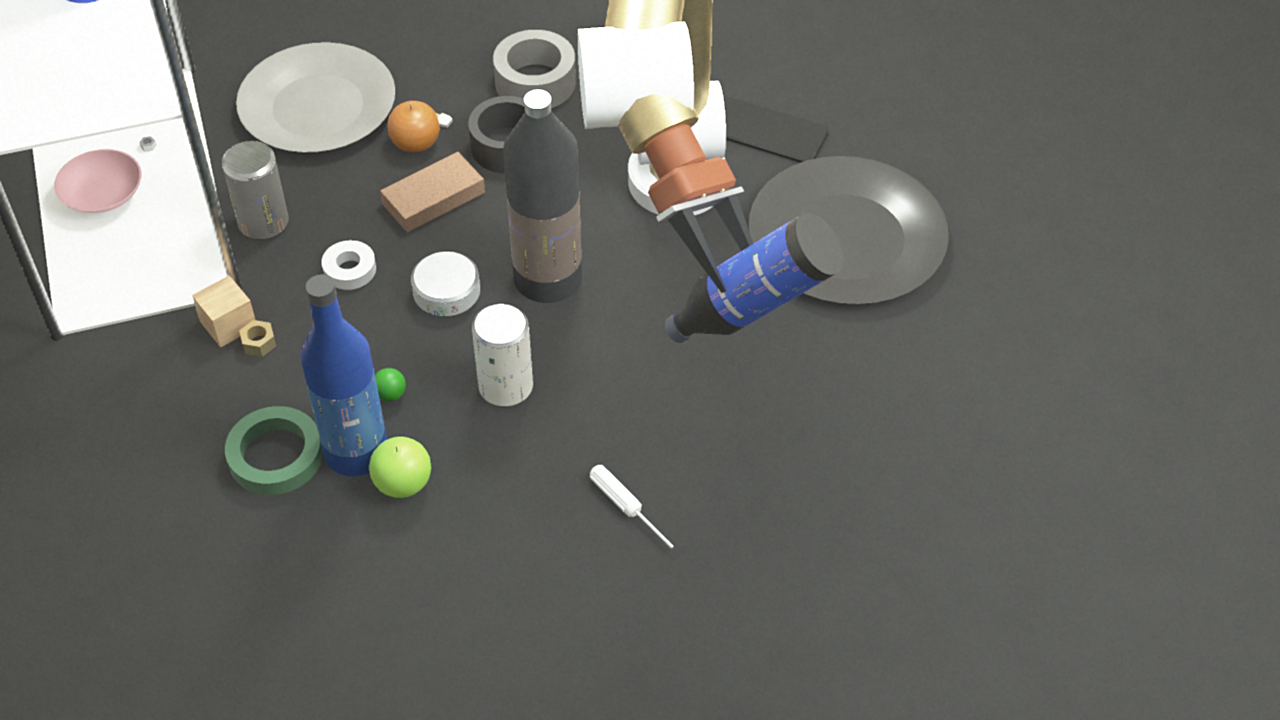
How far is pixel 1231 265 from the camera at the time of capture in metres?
2.24

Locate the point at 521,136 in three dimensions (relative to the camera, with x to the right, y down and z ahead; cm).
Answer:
(-13.7, -25.9, 200.3)

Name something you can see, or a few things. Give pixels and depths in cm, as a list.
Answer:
- can (502, 354): 201.1 cm

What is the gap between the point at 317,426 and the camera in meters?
1.99

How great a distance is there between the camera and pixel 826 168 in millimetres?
2322

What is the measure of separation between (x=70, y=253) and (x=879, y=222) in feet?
3.46

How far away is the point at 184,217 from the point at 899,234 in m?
0.94

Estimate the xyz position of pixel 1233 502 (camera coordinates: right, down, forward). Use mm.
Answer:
(691, 166, 2014)

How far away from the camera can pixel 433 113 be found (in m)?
2.33

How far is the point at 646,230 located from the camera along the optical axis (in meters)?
2.27

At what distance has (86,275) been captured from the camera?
2215mm

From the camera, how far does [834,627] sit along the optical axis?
6.269ft

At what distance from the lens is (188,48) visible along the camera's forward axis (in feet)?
7.95

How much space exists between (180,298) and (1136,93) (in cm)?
133.9

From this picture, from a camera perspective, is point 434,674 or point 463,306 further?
point 463,306

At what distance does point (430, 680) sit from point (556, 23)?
3.504 ft

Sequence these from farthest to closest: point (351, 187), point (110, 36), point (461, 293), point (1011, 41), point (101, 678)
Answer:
point (1011, 41)
point (351, 187)
point (461, 293)
point (110, 36)
point (101, 678)

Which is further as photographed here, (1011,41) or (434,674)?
(1011,41)
